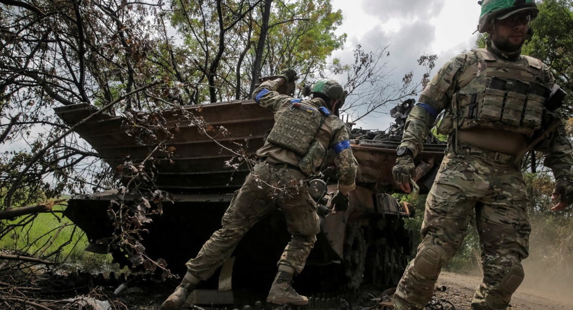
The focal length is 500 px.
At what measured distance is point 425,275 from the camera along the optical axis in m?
3.09

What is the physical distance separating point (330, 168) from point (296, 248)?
5.21ft

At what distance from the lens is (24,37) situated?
5.55 metres

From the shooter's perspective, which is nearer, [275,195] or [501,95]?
[501,95]

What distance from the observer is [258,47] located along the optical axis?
9.70m

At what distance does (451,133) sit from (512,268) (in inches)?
38.0

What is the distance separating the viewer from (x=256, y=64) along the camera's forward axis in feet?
31.6

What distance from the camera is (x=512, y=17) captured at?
3275 millimetres

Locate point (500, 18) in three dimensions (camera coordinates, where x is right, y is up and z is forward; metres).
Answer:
(1.39, 0.89, 3.27)

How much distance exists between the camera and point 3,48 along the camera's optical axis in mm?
4980

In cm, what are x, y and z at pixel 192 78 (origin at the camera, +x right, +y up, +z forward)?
(-207, 169, 1110)

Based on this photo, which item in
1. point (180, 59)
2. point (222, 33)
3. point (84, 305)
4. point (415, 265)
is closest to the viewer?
point (415, 265)

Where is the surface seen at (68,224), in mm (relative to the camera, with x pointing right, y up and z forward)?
(-2039, -648, 4727)

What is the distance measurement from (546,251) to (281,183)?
12.0m

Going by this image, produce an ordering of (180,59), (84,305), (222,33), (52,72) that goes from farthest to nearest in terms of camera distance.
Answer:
(180,59) → (222,33) → (52,72) → (84,305)

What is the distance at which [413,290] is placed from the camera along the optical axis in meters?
3.13

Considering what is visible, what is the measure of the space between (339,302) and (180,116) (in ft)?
8.76

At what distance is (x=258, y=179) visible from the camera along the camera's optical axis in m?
3.97

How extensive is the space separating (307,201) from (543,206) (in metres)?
12.7

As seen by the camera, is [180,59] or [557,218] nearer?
[180,59]

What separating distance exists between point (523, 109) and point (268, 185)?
1.87 m

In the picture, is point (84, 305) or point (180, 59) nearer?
point (84, 305)

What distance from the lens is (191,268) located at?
162 inches
